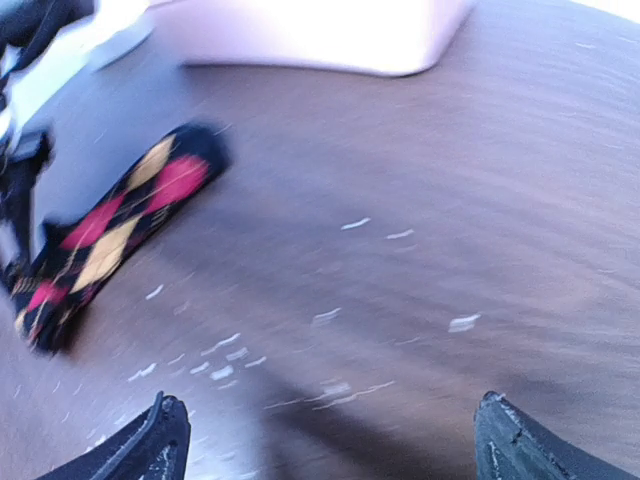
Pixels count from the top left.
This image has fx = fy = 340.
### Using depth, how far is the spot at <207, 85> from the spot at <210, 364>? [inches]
9.7 inches

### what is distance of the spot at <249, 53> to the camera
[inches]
10.4 inches

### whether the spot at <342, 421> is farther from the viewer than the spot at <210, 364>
no

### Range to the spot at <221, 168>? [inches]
7.9 inches

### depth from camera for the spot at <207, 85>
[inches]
10.9 inches

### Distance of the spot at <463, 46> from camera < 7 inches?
no

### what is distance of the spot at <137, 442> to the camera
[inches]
2.6 inches

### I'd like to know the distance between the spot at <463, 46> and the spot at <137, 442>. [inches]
12.5 inches

